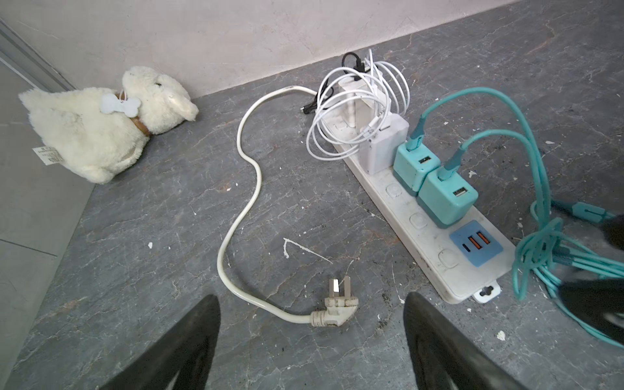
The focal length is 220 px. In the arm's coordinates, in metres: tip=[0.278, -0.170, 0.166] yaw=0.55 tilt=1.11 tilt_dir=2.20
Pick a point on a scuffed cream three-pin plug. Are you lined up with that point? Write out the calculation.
Scuffed cream three-pin plug: at (341, 306)
Going straight down, the gripper lands at: (337, 337)
Gap right in the picture ≈ 0.007 m
Gap up in the picture ≈ 0.021 m
Picture right, in the arm's axes = (cos(yaw), sin(yaw)) = (cos(0.55), sin(0.55)) = (0.853, 0.523)
Picture up, in the arm's axes = (-sin(yaw), cos(yaw)) = (-0.523, 0.853)
Move = gap right × picture right + gap up × picture up = 0.007 × (0.853, 0.523) + 0.021 × (-0.523, 0.853) = (-0.005, 0.022) m
New position = tip + move = (0.278, -0.170) + (-0.005, 0.022) = (0.273, -0.148) m
Length of the move = √((-0.005)² + 0.022²) = 0.023 m
Lined up (within 0.02 m)? 0.023 ≥ 0.02, so no
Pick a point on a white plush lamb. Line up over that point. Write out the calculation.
White plush lamb: at (98, 141)
Going straight down, the gripper lands at: (337, 337)
Gap right in the picture ≈ -0.357 m
Gap up in the picture ≈ 0.248 m
Picture right, in the arm's axes = (cos(yaw), sin(yaw)) = (cos(0.55), sin(0.55)) = (0.853, 0.523)
Picture up, in the arm's axes = (-sin(yaw), cos(yaw)) = (-0.523, 0.853)
Move = gap right × picture right + gap up × picture up = -0.357 × (0.853, 0.523) + 0.248 × (-0.523, 0.853) = (-0.434, 0.025) m
New position = tip + move = (0.278, -0.170) + (-0.434, 0.025) = (-0.156, -0.145) m
Length of the move = √((-0.434)² + 0.025²) = 0.435 m
Lined up already (within 0.02 m)? 0.435 ≥ 0.02, so no
